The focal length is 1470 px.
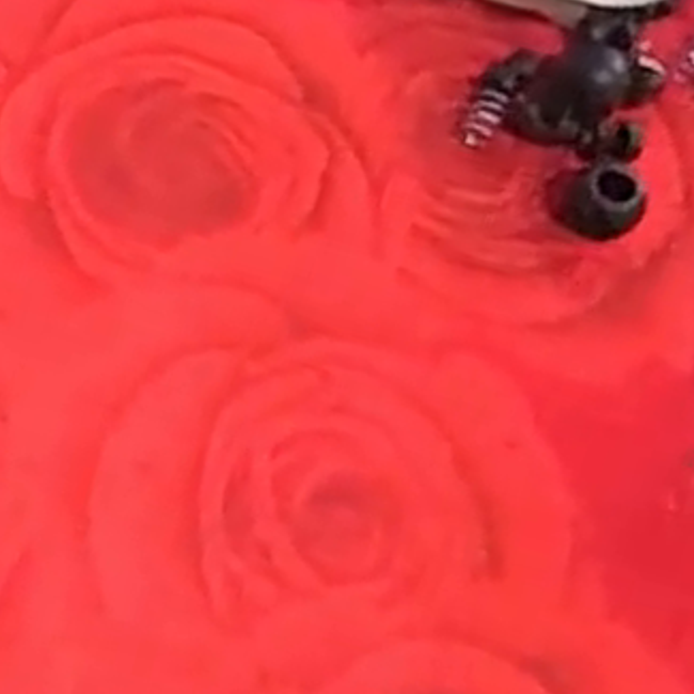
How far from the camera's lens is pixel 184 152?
300 millimetres

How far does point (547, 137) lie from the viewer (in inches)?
12.44

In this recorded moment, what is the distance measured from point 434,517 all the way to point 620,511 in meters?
0.037

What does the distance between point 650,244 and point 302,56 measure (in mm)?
82

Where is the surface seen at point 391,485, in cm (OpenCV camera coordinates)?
(0.8, 2.6, 27.9)

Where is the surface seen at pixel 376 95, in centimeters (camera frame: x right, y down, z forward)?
(0.6, -5.3, 31.4)

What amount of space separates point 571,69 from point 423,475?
9.6 centimetres

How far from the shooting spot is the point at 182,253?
0.291 metres

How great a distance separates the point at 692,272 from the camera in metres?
0.314

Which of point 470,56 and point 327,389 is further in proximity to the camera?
point 470,56

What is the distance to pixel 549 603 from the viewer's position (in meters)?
0.280

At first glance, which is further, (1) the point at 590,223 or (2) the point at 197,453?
(1) the point at 590,223

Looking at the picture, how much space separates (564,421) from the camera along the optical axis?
29.6 cm

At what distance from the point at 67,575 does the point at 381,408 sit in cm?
6.9

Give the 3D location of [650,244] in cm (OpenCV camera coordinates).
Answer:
(6.2, -2.1, 31.4)

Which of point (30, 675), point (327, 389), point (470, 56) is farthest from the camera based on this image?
point (470, 56)

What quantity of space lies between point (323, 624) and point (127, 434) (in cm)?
5.0

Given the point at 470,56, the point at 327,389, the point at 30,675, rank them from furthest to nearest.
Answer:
the point at 470,56, the point at 327,389, the point at 30,675

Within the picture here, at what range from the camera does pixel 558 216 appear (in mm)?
312

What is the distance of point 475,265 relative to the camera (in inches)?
11.99

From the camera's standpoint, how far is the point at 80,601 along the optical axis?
26.0 cm

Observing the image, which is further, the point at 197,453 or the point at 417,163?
the point at 417,163

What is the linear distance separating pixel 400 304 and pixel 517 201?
3.6 cm
